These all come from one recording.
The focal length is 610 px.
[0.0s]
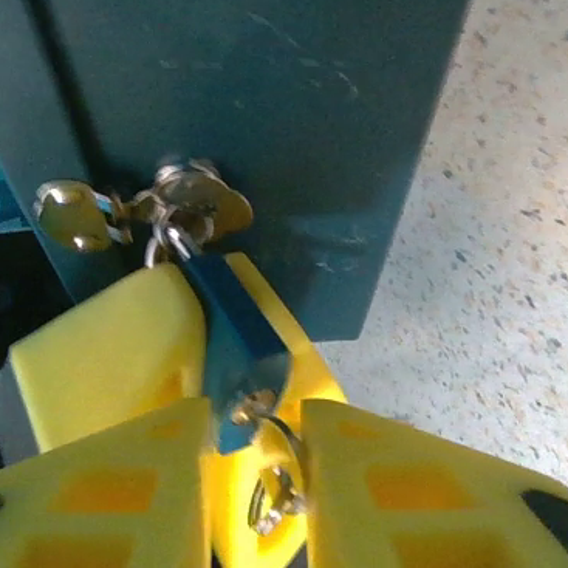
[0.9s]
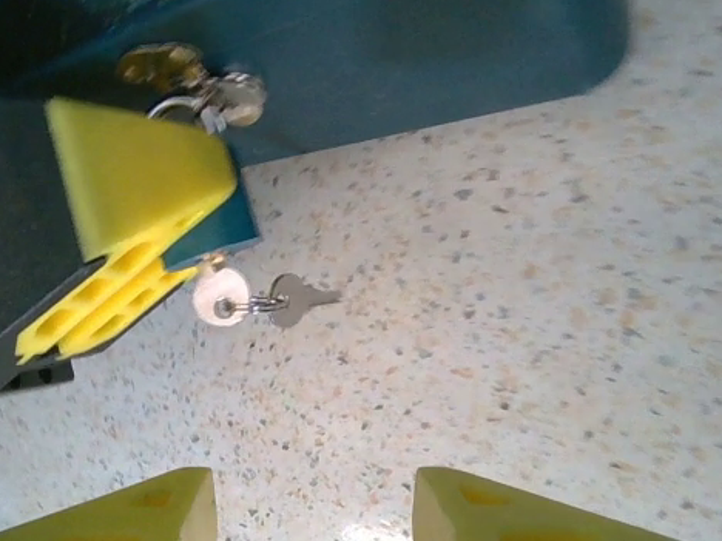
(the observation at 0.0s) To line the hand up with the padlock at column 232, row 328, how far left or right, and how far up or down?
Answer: 0.1 in to the left, 0.5 in up
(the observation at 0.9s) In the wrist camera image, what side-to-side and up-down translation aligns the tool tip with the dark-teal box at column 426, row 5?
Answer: 0.9 in to the right, 2.6 in up
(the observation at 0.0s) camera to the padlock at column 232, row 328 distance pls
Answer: roughly 3.7 in
